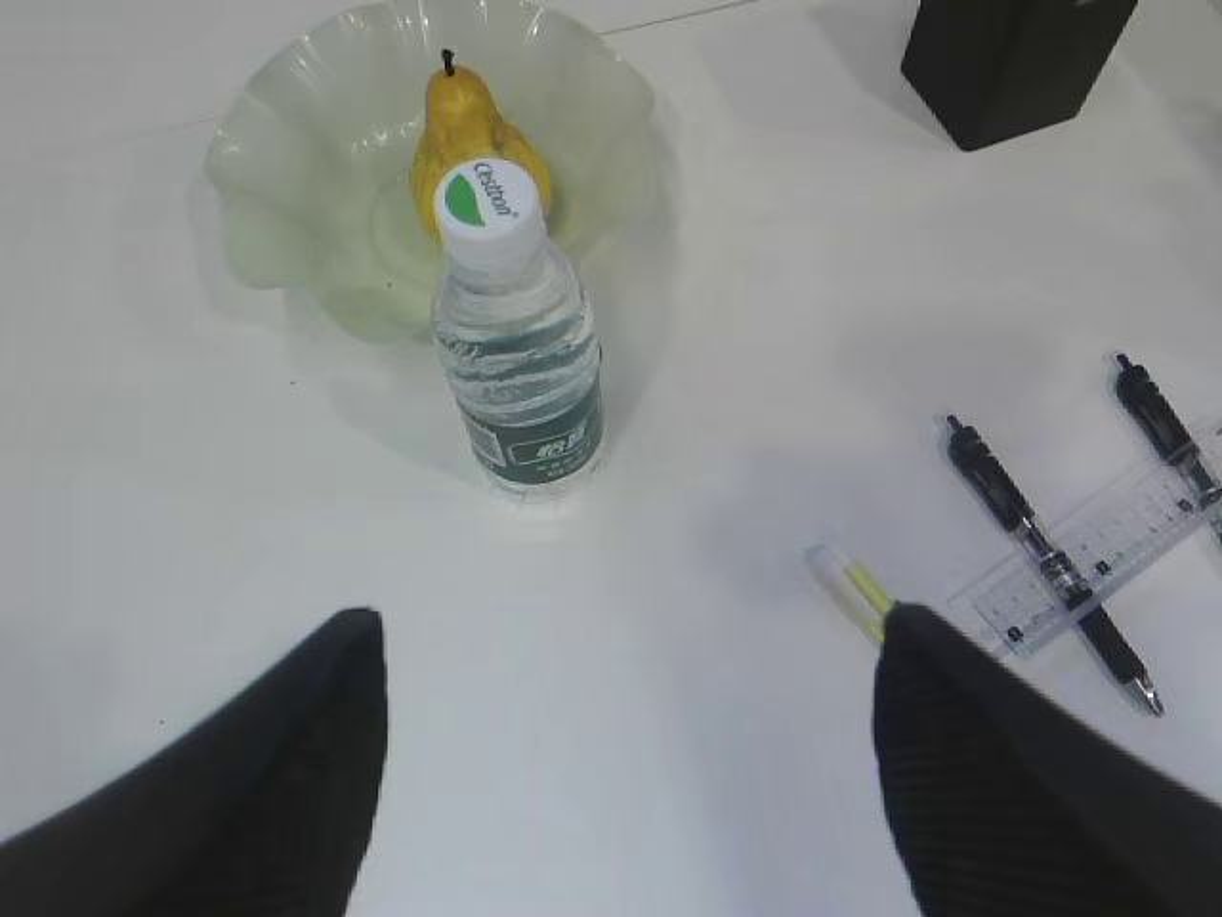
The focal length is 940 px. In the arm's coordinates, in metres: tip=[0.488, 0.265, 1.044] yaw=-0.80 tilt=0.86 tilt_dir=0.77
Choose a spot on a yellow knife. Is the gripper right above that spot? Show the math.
Yellow knife: at (850, 583)
Spot straight below the gripper: (618, 847)
Error right in the image ≈ 0.098 m
Error up in the image ≈ 0.102 m
Image right, in the arm's axes = (cos(yaw), sin(yaw)) = (cos(-0.80), sin(-0.80)) = (0.697, -0.717)
Image up, in the arm's axes = (-sin(yaw), cos(yaw)) = (0.717, 0.697)
Move = error right × image right + error up × image up = 0.098 × (0.697, -0.717) + 0.102 × (0.717, 0.697) = (0.141, 0.001) m
Target = tip + move = (0.488, 0.265) + (0.141, 0.001) = (0.629, 0.266) m
Length of the move = √(0.141² + 0.001²) = 0.141 m
Lined up (within 0.02 m)? 0.141 ≥ 0.02, so no
